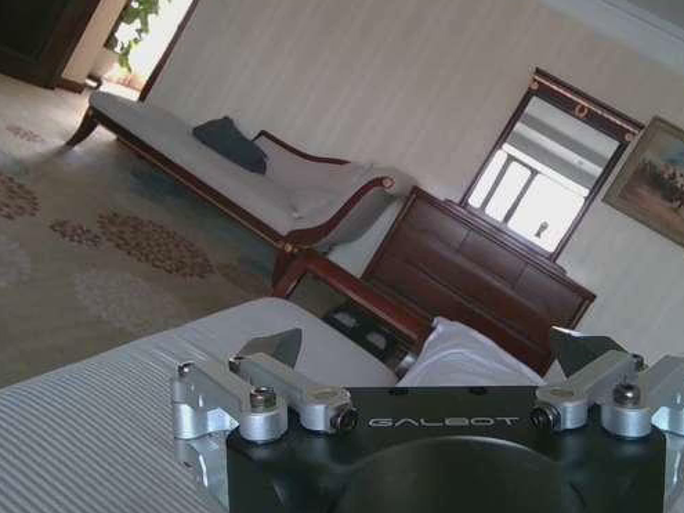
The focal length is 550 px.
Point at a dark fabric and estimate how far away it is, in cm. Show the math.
Location: (219, 134)
Endpoints: (205, 123), (265, 161)
Size in pixels = √((265 - 205)² + (161 - 123)²) = 71 px
True size ≈ 44.2 cm
Depth = focal length · true size / size in pixels = 550 · 44.2 / 71 = 342.4 cm
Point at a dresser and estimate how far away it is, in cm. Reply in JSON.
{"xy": [442, 263], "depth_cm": 301.3}
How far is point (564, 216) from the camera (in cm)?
331.9
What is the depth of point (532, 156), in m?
3.35
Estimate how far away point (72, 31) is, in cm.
394.5
